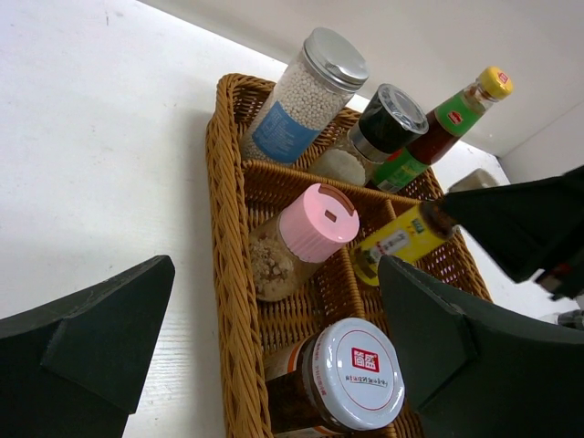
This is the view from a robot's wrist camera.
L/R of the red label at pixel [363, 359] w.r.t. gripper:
right
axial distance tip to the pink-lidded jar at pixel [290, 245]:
6.3 cm
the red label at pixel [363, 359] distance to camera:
21.0 cm
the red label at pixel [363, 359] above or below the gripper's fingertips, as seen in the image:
below
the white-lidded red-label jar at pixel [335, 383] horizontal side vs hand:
right
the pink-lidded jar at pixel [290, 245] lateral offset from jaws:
0.8 cm to the right
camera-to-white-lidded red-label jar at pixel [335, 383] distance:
19.2 cm
